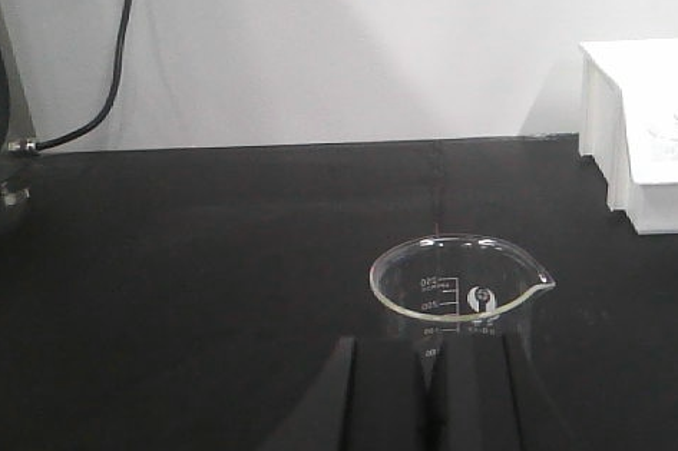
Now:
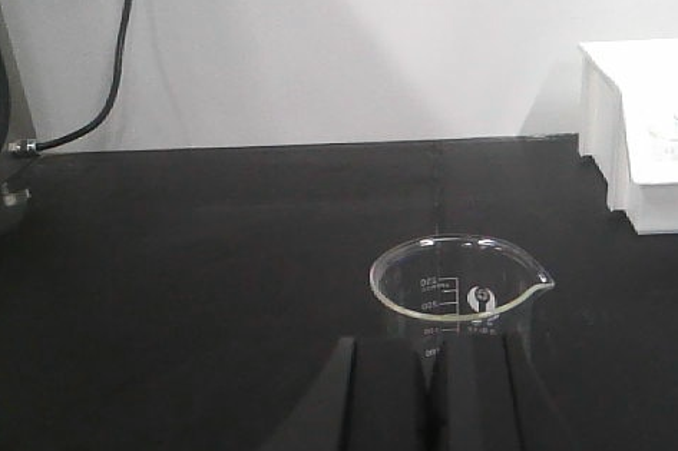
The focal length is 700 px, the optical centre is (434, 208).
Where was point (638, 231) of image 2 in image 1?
[638, 231]
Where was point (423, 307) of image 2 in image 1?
[423, 307]
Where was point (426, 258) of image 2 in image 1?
[426, 258]
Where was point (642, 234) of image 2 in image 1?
[643, 234]
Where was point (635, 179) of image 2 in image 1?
[636, 179]
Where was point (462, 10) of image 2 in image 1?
[462, 10]
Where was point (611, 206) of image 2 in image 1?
[611, 206]
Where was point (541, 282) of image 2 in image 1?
[541, 282]
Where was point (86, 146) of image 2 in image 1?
[85, 146]
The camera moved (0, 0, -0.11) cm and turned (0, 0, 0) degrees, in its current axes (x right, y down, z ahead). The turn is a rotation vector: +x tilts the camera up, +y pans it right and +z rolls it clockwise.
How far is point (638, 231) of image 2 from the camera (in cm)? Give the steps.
Same point in image 1: (638, 231)
Lens distortion: small
With the camera's turn undone = (638, 231) rotated by (0, 0, 0) degrees = (638, 231)
Shift in x = 638 − 638 = 0 px, too small to triangulate
Depth by eye ≈ 56.1 cm
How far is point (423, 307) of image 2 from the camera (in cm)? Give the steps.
Same point in image 1: (423, 307)
Lens distortion: small
With the camera's turn undone = (423, 307) rotated by (0, 0, 0) degrees = (423, 307)
Shift in x = 423 − 423 = 0 px, too small to triangulate
Depth by eye ≈ 35.8 cm
